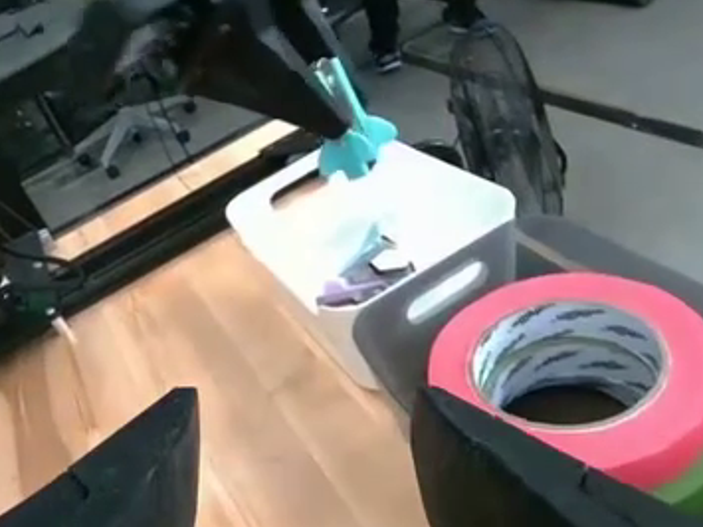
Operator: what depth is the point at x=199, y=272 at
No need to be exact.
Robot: about 23in
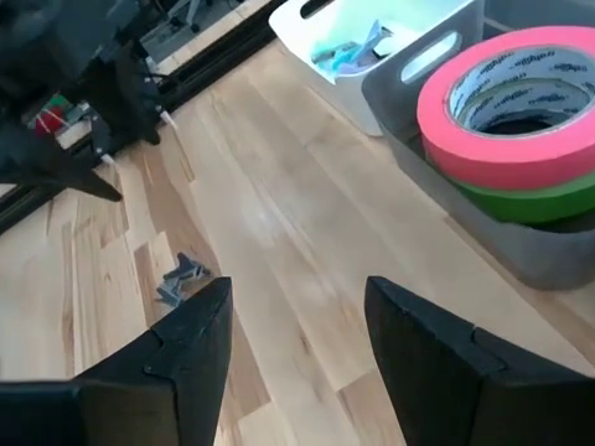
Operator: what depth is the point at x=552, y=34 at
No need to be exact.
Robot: about 11in
